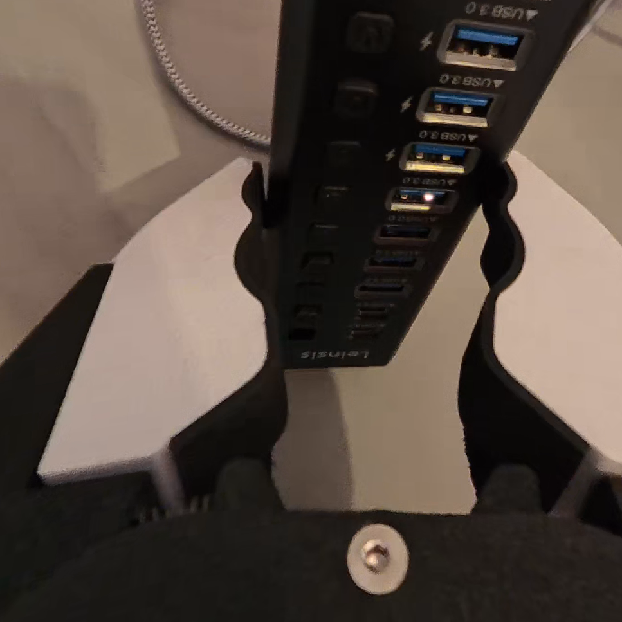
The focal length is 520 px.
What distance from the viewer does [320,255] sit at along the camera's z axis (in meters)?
0.128

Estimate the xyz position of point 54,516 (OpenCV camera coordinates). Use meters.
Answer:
(-0.026, 0.020, 0.067)

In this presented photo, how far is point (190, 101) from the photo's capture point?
0.176 metres

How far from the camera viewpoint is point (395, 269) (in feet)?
0.432

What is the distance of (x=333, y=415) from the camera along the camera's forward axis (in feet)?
0.723

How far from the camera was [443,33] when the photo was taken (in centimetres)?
7.4

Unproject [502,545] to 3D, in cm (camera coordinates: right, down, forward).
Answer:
(1.9, 2.2, 5.5)

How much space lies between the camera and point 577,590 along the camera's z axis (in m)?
0.051

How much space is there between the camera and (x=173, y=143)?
0.601 feet

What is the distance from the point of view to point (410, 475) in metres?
0.233

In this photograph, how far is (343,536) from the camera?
57mm
